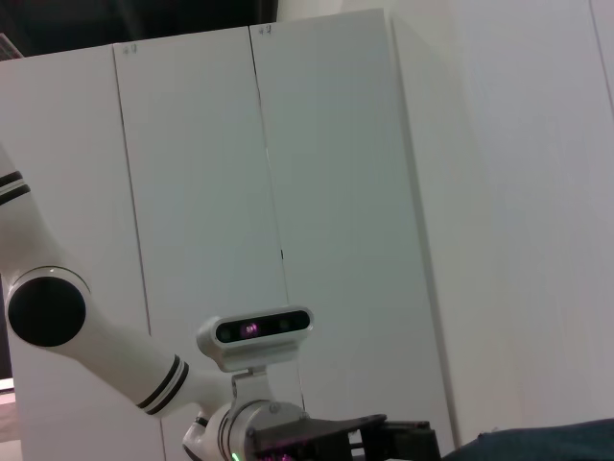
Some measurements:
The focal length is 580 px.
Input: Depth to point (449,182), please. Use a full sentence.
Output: The photo places point (449,182) at a depth of 1.25 meters.
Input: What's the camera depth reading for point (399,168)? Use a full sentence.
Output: Measured from the camera, point (399,168) is 1.47 meters away.
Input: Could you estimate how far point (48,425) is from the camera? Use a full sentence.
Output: The camera is separated from point (48,425) by 1.36 meters.
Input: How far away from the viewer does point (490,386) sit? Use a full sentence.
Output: As far as I can tell, point (490,386) is 1.17 meters from the camera.
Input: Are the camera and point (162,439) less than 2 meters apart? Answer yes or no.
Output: Yes
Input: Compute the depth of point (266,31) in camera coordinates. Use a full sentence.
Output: The distance from the camera to point (266,31) is 1.52 meters.
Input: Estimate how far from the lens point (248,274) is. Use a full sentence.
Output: The camera sees point (248,274) at a depth of 1.43 meters.
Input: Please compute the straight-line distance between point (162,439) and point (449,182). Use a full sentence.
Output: Between point (162,439) and point (449,182), the distance is 0.88 meters.
